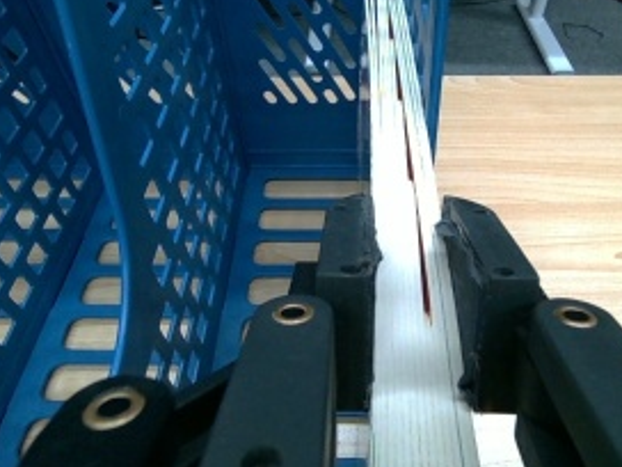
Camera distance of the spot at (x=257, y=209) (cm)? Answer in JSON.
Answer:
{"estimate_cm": 28.5}
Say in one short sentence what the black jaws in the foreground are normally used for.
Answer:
They are used for gripping and holding objects.
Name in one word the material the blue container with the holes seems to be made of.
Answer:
Plastic
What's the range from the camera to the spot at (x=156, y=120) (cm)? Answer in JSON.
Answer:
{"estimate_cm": 16.3}
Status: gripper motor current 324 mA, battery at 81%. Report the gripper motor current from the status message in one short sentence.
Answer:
The gripper motor current is 324 mA.
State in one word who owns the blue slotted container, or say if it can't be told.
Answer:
Unknown
